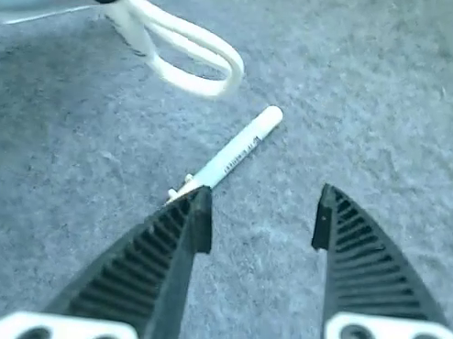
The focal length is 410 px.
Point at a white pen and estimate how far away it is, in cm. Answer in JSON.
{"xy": [227, 158], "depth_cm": 22.5}
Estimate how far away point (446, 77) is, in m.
0.237
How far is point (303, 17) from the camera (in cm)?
27.5
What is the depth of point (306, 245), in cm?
20.6
